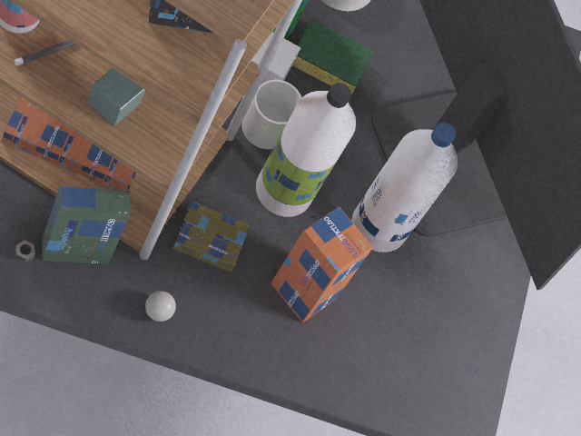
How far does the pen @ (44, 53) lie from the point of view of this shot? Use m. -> around 2.68 meters
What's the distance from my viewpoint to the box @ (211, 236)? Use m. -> around 2.85 meters
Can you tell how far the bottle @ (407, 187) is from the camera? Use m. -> around 2.75 meters
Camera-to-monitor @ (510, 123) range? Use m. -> around 2.77 meters
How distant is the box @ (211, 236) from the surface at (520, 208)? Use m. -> around 0.44 meters
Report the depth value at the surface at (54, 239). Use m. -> around 2.73 meters
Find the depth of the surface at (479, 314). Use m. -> around 2.93 meters
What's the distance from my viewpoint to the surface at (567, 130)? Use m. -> around 2.63 meters
